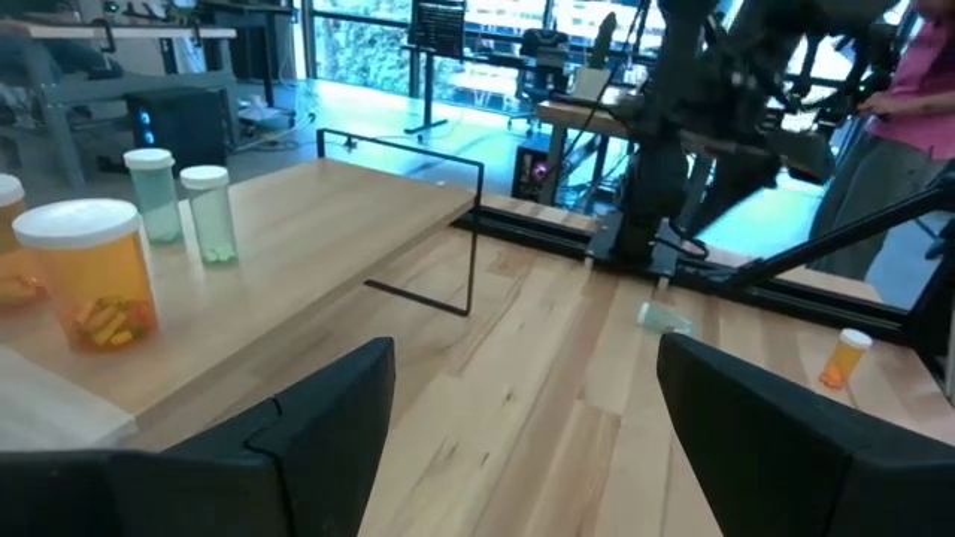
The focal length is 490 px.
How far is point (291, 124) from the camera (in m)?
4.047
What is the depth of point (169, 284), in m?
0.297
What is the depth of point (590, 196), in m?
3.037
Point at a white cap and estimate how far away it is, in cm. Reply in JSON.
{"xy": [81, 224], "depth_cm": 21.4}
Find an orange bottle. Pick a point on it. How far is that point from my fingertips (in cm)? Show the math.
Where the fingertips would meet: pixel (527, 357), depth: about 11.0 cm
Orange bottle: pixel (854, 345), depth: about 50.0 cm
Forward = object depth - fingertip depth = 50.0 - 11.0 = 39.0 cm
Right of the fingertips: about 37.9 cm
Down from the fingertips: about 5.7 cm
Total distance = sqrt(forward^2 + right^2 + down^2) = sqrt(39.0^2 + 37.9^2 + 5.7^2) = 54.7 cm
